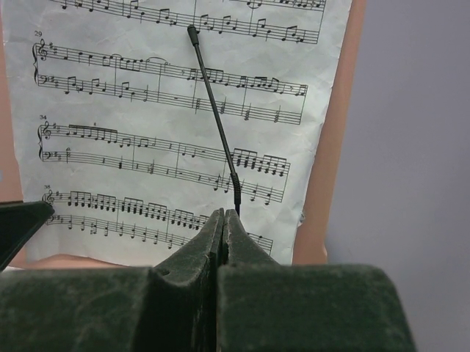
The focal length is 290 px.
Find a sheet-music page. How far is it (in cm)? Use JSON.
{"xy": [118, 146], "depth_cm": 20.9}
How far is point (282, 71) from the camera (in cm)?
18.4
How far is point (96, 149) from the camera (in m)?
0.21
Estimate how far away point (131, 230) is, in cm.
22.5
